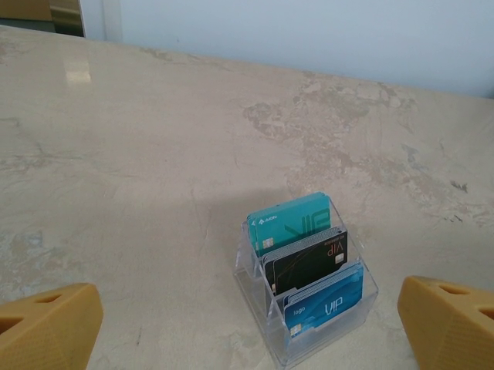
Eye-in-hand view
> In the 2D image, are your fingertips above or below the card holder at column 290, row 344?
In the 2D image, the fingertips are above the card holder at column 290, row 344.
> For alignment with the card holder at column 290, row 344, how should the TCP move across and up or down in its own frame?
You'd move 1.4 inches right and 5.8 inches down.
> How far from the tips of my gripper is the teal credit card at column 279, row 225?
It measures 7.1 inches.
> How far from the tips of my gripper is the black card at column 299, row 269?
It measures 7.1 inches.
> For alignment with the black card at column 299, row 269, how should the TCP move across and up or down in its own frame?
You'd move 1.8 inches right and 4.4 inches down.
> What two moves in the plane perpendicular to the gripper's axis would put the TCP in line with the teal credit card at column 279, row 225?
It's 1.2 inches right and 3.2 inches down.
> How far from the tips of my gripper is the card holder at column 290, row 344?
It measures 6.9 inches.
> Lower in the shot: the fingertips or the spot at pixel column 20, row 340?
In the shot, the spot at pixel column 20, row 340 appears lower than the fingertips.
